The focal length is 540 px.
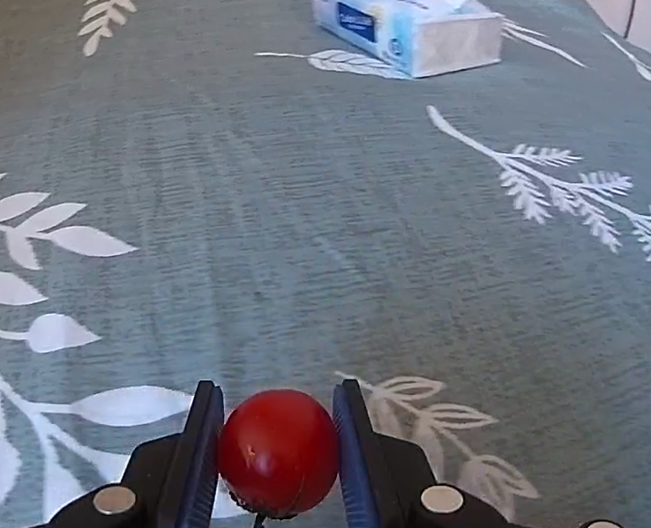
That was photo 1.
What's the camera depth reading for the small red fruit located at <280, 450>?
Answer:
103 millimeters
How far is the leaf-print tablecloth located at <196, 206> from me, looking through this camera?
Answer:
239 millimeters
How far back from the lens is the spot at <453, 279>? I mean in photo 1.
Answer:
218 millimeters
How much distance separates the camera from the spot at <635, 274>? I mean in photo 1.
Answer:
227 millimeters
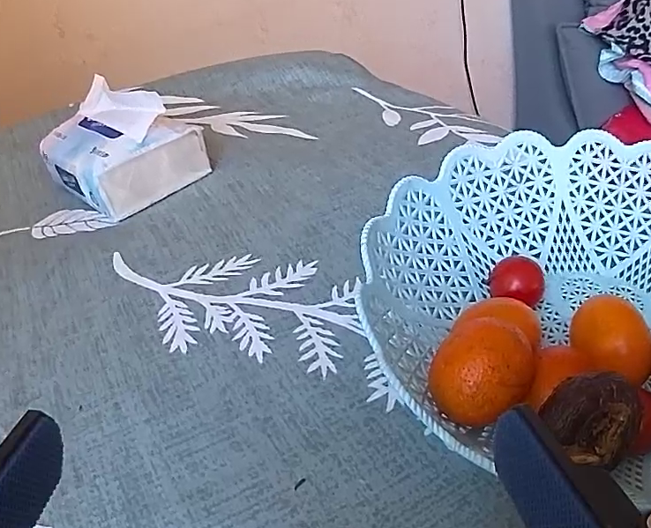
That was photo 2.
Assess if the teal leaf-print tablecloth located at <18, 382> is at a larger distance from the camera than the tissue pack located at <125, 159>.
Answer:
No
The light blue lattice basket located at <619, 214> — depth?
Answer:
270 millimeters
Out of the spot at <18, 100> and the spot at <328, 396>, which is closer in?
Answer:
The spot at <328, 396>
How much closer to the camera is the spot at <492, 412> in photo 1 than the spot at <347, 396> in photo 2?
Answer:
59 millimeters
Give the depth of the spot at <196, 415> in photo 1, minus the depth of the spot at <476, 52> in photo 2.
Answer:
-1349 millimeters
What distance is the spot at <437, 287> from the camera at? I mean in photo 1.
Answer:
215 millimeters
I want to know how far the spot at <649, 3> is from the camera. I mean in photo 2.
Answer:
1171 millimeters
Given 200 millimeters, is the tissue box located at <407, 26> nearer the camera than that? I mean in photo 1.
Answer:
No
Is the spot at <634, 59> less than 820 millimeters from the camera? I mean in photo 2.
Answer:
No
